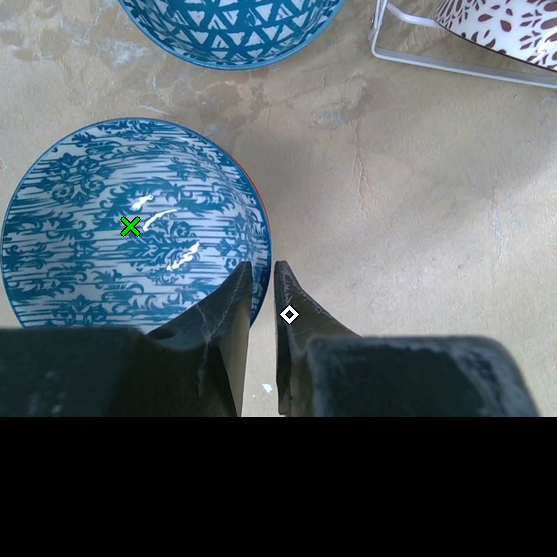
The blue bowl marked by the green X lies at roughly 17.4 centimeters from the camera.
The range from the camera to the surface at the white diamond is 8.7 centimeters.
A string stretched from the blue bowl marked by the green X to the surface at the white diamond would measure 11.9 centimeters.
